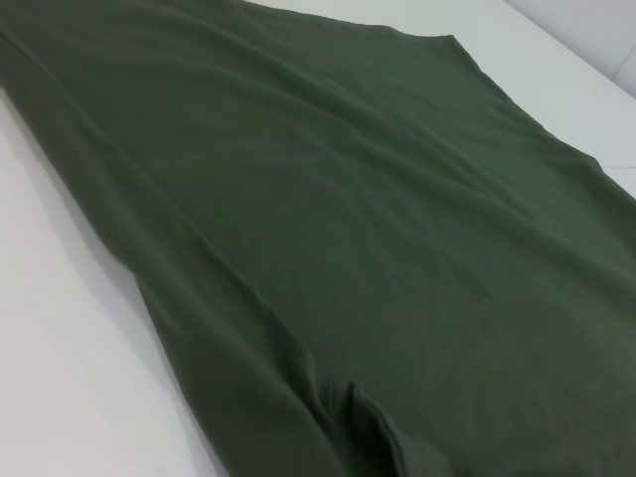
I want the one farther from the camera, point 618,219 or point 36,144. point 618,219
How far is the spot seen at 378,220 from where the picture was taken, in cm? A rough figure will do. Just the number. 37
depth of point 488,122
In cm, please. A rough figure will do. Just the number. 56
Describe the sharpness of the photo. The photo is rather soft, with little fine detail visible.
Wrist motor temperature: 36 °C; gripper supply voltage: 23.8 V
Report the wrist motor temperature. The wrist motor temperature is 36 °C.
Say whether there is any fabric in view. Yes, there is a piece of fabric in view.
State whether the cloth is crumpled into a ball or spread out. Spread out, with some creases
